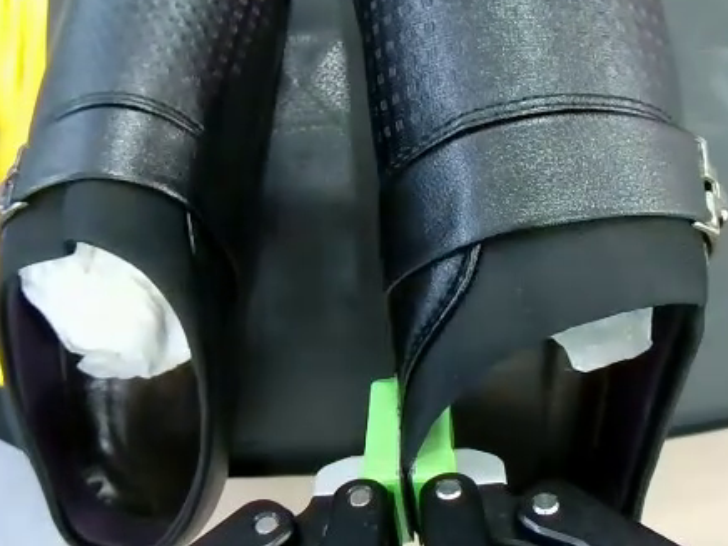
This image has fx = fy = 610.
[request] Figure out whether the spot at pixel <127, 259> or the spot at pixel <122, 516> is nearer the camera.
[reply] spot at pixel <127, 259>
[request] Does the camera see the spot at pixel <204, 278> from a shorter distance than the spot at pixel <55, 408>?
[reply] Yes
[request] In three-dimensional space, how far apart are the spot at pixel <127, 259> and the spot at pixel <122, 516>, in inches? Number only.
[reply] 3.9
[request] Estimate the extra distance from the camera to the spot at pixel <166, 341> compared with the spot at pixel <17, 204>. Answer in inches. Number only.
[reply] 1.7
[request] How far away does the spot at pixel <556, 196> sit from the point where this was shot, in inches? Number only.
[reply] 4.0
